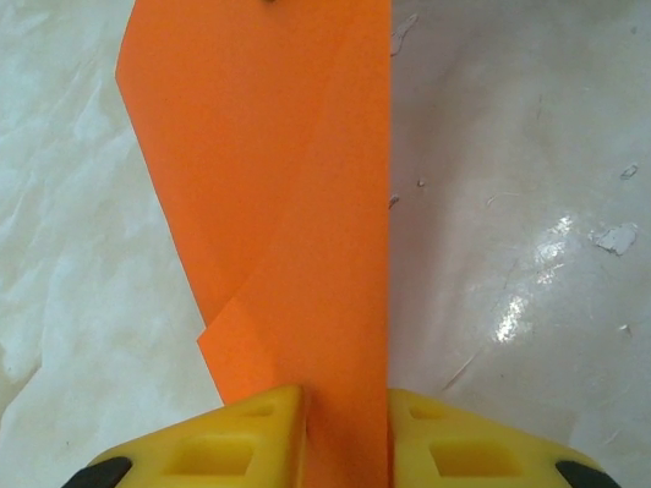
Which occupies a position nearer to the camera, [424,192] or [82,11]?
[424,192]

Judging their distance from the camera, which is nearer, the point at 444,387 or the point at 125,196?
the point at 444,387

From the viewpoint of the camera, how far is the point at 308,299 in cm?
8.8

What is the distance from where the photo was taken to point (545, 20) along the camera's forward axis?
122 millimetres

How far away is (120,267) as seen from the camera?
142mm

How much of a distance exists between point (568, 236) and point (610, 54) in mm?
48

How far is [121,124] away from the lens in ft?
0.518

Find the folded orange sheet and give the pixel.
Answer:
(279,184)

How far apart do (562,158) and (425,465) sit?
8.0 centimetres

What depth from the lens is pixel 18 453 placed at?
0.135m

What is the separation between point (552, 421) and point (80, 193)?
0.483 feet

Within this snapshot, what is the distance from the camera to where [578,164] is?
109mm

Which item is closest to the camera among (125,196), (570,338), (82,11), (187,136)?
(570,338)

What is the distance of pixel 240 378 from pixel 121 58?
116 mm

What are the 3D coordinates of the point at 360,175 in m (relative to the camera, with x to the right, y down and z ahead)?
(0.005, -0.011, 0.074)

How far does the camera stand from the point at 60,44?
0.591 feet

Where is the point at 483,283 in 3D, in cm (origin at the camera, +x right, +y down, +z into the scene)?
(3.6, 0.9, 10.8)

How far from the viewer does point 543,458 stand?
2.54 inches
